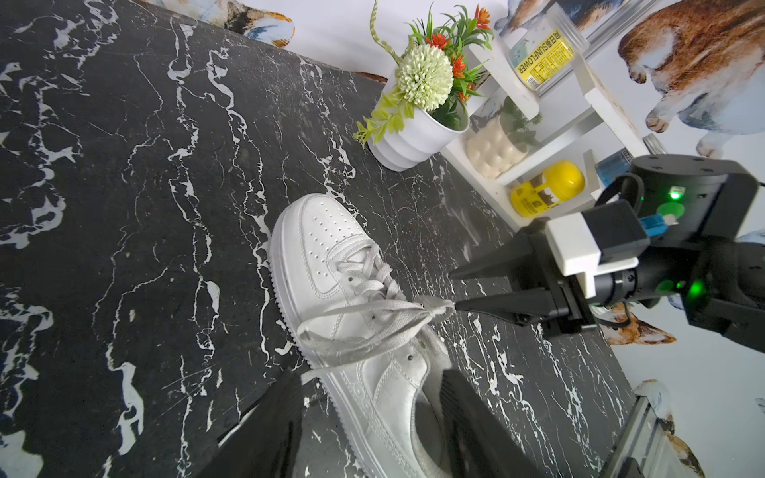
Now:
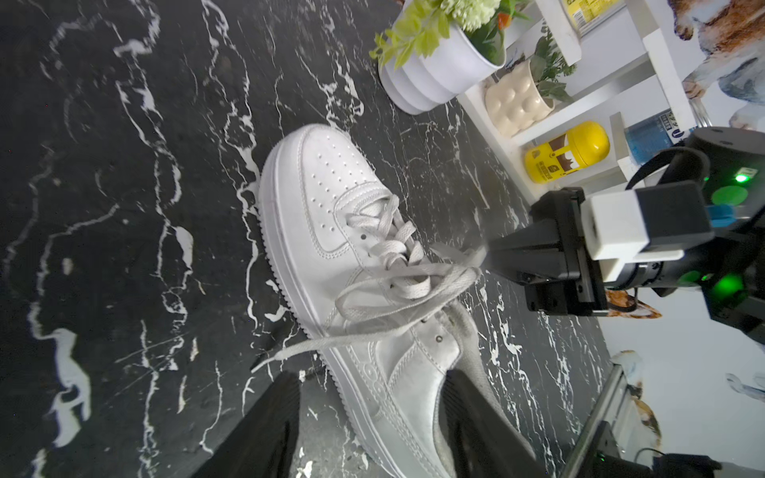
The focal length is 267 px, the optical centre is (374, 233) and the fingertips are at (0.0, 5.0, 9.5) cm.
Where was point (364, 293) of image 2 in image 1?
[352, 325]
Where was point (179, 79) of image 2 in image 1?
[211, 170]
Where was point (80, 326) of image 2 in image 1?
[139, 360]
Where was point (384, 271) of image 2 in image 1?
[367, 306]
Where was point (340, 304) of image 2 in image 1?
[333, 336]
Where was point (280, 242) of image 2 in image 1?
[286, 288]
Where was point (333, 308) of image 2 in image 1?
[328, 340]
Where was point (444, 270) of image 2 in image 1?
[415, 301]
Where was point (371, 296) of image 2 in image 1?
[358, 327]
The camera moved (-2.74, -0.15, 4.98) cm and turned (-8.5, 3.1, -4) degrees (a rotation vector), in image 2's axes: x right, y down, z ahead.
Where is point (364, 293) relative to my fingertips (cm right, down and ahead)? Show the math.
Match in image 1: (352, 325)
Lens distortion: small
With the camera's turn undone = (352, 325) rotated by (8.5, -3.1, 4) degrees = (334, 281)
Shift in x = 334 - 364 = -30 px
Pixels from centre = 334 - 374 = -40 px
Depth = (focal length × move right - pixels from centre × move ahead) / shift = (267 × (-2.74) - (-40) × 4.98) / (-30) = (-731.58 - (-199.2)) / (-30) = -532.38 / (-30) = 17.7 cm
Right of the camera ≈ -0.6 cm
Down from the camera ≈ 3.7 cm
From the fingertips = (right, down, depth) - fingertips = (-0.6, 3.7, 17.7) - (0.0, 5.0, 9.5) = (-0.6, -1.3, 8.2) cm
If I closed now, would that point be between the fingertips? no
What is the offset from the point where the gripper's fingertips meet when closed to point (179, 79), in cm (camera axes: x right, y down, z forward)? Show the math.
Match in image 1: (211, 170)
Lens distortion: small, but non-square pixels can throw off triangulation
Depth by eye ≈ 20.3 cm
Right of the camera ≈ -14.8 cm
Down from the camera ≈ -11.0 cm
From the fingertips = (right, down, depth) - fingertips = (-14.8, -11.0, 20.3) - (0.0, 5.0, 9.5) = (-14.8, -16.0, 10.8) cm
If I closed now, would that point be between the fingertips? no
